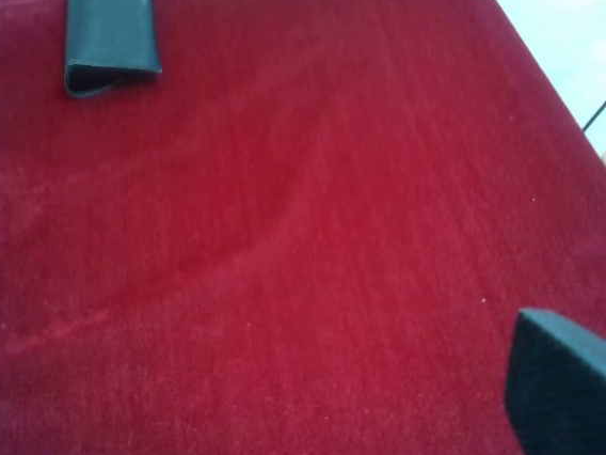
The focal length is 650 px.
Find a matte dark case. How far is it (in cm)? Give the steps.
Position in the image: (110, 27)
Endpoints: (66, 29), (154, 29)
Size in the image = 154 − 66 = 88 px
Real size ≈ 6.4 cm
Depth = focal length × real size / size in the image = 650 × 6.4 / 88 = 47.3 cm
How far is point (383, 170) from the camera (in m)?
0.447
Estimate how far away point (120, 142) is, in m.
0.473
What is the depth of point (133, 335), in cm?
38.7
